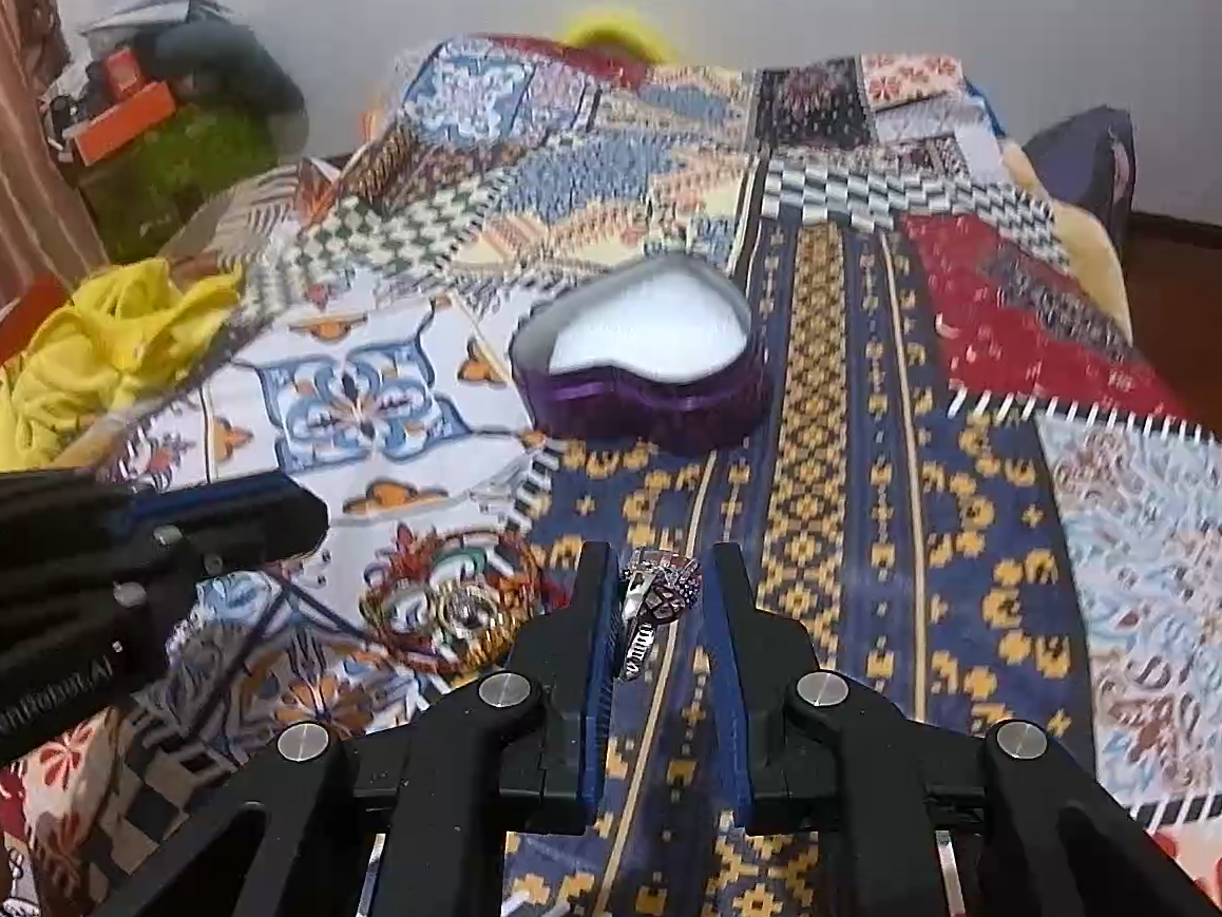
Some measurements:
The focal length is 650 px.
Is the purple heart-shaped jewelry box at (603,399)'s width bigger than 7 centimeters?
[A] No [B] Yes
B
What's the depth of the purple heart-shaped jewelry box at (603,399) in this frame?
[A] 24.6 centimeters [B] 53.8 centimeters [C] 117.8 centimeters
A
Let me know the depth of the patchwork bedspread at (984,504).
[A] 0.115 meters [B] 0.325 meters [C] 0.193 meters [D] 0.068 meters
C
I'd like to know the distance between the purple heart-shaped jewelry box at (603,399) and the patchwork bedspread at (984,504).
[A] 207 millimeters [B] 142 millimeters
B
